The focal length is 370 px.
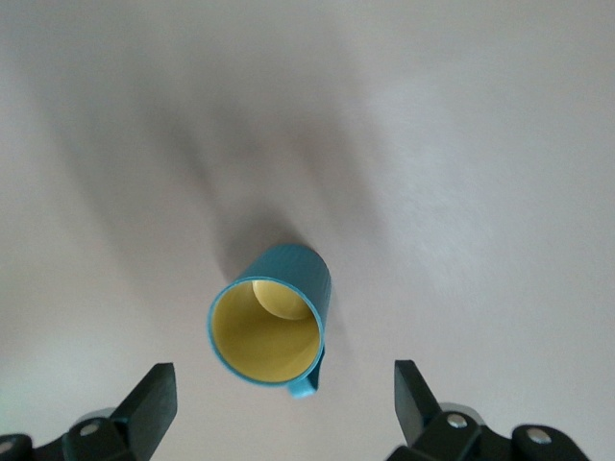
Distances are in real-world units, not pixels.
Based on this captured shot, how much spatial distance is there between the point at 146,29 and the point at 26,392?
413mm

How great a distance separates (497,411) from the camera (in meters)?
0.341

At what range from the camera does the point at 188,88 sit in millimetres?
315

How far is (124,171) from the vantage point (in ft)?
1.118

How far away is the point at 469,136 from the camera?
292 millimetres

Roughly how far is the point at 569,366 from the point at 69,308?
1.585ft

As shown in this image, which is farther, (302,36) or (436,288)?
(436,288)

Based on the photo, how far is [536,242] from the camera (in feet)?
0.994

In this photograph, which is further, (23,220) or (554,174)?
(23,220)

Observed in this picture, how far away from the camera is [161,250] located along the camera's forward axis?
0.353 meters

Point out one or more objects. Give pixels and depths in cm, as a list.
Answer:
- cup (271,323): 32.6 cm

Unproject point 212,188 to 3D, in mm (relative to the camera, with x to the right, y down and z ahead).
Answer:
(-87, -39, 332)

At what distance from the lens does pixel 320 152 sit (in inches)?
12.27

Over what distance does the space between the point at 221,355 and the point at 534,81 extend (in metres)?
0.308

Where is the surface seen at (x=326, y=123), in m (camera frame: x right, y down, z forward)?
(0.013, -0.089, 0.306)

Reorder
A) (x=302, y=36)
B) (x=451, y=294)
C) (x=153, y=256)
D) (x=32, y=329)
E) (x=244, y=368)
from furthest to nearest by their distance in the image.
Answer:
(x=32, y=329) → (x=153, y=256) → (x=451, y=294) → (x=302, y=36) → (x=244, y=368)

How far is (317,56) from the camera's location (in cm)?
29.5

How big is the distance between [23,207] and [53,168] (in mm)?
56
